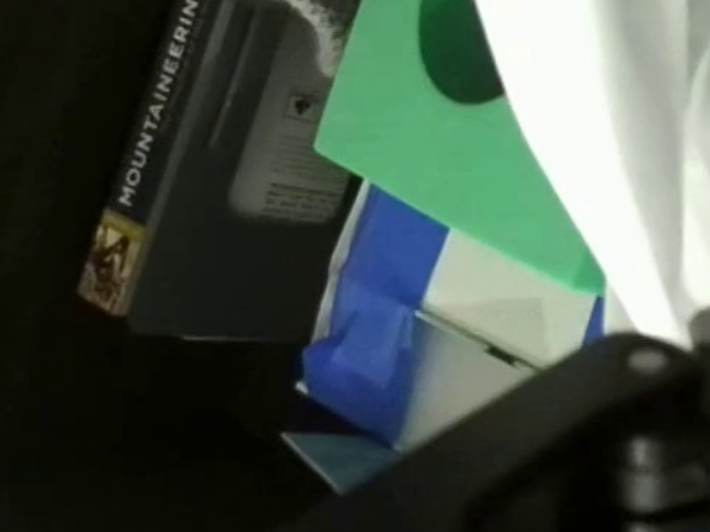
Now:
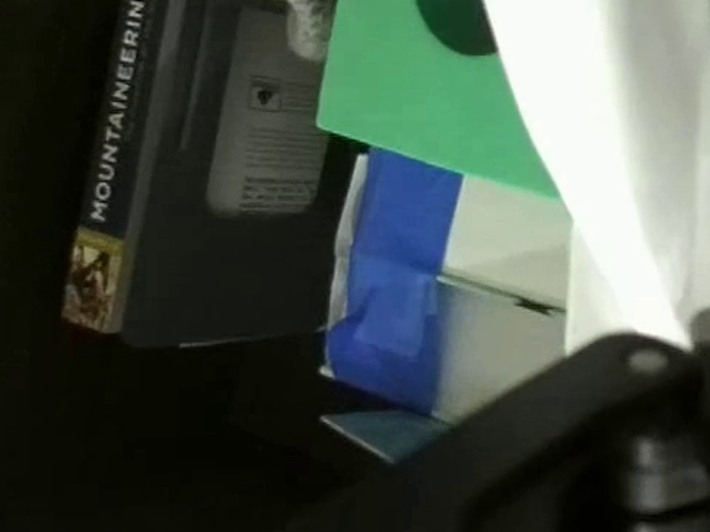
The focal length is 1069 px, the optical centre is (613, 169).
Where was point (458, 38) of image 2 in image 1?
[453, 84]
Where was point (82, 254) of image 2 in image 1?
[105, 235]
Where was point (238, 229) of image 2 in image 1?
[255, 231]
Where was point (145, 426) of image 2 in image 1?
[145, 410]
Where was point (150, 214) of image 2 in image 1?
[173, 205]
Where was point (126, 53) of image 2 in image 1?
[174, 48]
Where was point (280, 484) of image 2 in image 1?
[265, 488]
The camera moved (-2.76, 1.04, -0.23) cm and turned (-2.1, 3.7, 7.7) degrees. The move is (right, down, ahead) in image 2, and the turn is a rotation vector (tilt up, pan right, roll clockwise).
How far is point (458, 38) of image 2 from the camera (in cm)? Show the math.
In image 1: (453, 84)
Lens distortion: small
Without the rotation = (453, 84) rotated by (2.1, -3.7, -7.7) degrees = (368, 71)
Parallax in x = 368 - 458 = -90 px
Pixels from centre = 368 - 613 = -245 px
Depth = (focal length * move right - pixels from centre * move ahead) / parallax = (1069 * (-2.76) - (-245) * (-0.23)) / (-90) = (-2950.44 - 56.35) / (-90) = -3006.79 / (-90) = 33.4 cm
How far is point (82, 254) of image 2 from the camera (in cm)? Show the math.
In image 1: (105, 235)
Lens distortion: small
Without the rotation = (105, 235) rotated by (2.1, -3.7, -7.7) degrees = (31, 272)
Parallax in x = 31 - 82 = -51 px
Pixels from centre = 31 - 613 = -582 px
Depth = (focal length * move right - pixels from centre * move ahead) / parallax = (1069 * (-2.76) - (-582) * (-0.23)) / (-51) = (-2950.44 - 133.86) / (-51) = -3084.3 / (-51) = 60.5 cm
